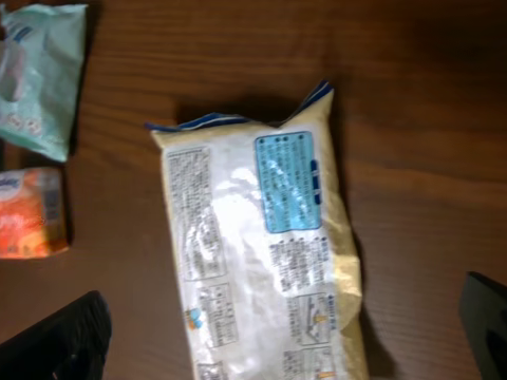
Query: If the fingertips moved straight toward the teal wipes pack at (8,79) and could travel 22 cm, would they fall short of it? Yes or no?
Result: Yes
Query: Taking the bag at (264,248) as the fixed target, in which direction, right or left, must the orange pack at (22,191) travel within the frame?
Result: Right
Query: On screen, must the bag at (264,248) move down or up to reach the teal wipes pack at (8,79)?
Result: Up
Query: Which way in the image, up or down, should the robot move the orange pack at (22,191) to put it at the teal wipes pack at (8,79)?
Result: Up
